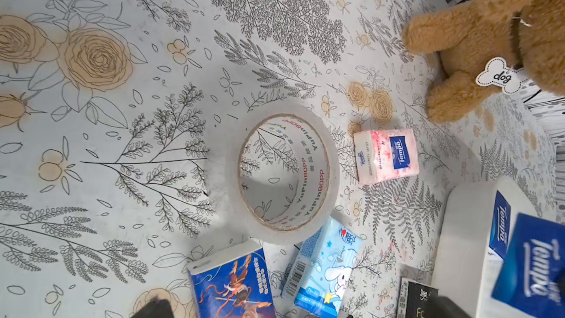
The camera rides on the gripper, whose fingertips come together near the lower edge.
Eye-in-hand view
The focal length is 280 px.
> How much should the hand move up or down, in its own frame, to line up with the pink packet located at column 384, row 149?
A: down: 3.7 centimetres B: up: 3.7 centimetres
A: down: 3.7 centimetres
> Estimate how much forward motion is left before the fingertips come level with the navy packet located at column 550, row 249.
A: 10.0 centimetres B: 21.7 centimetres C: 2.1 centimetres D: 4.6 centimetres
A: 10.0 centimetres
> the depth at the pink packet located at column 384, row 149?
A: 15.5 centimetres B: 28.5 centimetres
B: 28.5 centimetres
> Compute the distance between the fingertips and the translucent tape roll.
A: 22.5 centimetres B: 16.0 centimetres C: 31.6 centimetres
B: 16.0 centimetres
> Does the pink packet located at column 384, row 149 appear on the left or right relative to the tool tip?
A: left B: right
B: right
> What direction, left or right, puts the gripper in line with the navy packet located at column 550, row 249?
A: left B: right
B: right
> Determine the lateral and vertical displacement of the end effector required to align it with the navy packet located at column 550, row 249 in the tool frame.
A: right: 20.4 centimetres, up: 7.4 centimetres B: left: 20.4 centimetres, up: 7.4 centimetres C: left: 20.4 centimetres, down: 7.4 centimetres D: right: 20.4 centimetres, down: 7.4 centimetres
D: right: 20.4 centimetres, down: 7.4 centimetres
